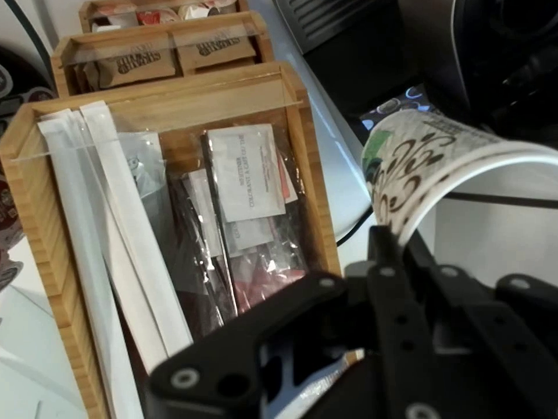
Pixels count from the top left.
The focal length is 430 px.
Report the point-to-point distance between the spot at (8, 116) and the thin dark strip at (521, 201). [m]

0.449

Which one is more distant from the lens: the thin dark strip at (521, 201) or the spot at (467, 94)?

spot at (467, 94)

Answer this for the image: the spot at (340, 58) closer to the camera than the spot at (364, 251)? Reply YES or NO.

YES

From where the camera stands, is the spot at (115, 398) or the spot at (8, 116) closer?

spot at (115, 398)

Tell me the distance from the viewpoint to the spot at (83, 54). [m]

0.366

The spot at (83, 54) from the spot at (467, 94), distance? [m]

0.306

